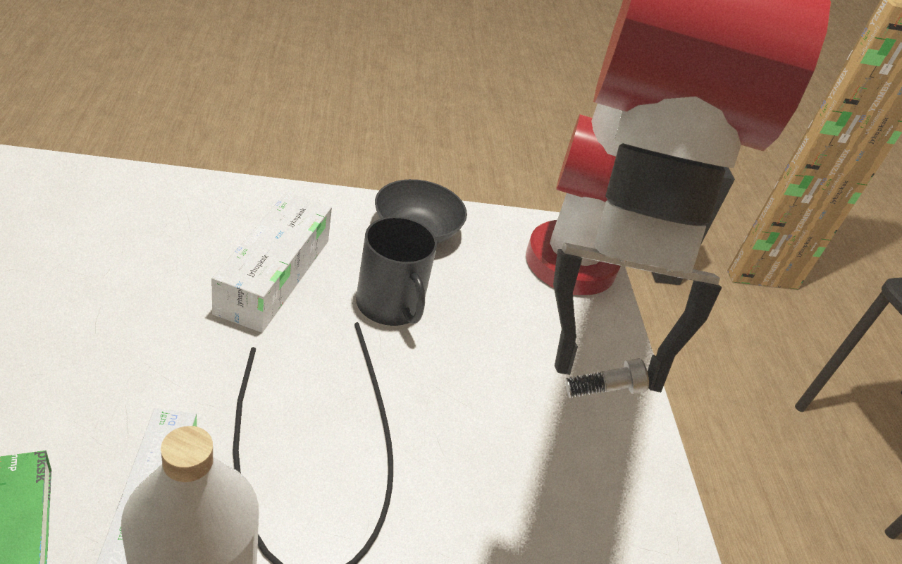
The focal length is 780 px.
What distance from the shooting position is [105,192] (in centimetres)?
110.0

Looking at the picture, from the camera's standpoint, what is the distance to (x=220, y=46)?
2.982 metres

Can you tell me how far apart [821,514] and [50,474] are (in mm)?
1729

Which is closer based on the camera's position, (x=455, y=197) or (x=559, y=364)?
(x=559, y=364)

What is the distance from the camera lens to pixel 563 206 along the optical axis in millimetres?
1101

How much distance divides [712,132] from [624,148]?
2.29 inches

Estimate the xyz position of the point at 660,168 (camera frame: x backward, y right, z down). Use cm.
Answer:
(-50.1, 13.5, -7.3)

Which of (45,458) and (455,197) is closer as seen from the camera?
(45,458)

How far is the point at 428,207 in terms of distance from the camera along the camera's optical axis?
119.5 cm

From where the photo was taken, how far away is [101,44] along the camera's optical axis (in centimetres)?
283.4

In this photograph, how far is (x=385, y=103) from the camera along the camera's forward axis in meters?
2.901

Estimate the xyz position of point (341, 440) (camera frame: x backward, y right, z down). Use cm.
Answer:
(-86.8, -12.2, 17.7)

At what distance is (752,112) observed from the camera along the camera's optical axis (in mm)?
480

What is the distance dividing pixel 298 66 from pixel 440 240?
6.879ft

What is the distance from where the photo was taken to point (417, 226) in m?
1.008

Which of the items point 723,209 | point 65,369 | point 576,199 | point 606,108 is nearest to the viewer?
point 65,369

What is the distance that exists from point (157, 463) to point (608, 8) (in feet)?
12.437
